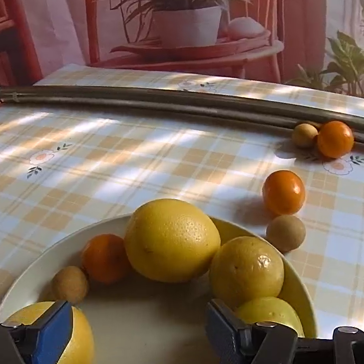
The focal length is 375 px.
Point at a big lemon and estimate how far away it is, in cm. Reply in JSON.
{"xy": [171, 240], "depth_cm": 21.6}
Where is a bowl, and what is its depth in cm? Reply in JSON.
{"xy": [36, 265], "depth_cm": 25.1}
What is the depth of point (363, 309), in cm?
20.7
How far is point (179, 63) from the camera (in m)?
0.713
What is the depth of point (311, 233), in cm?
26.4
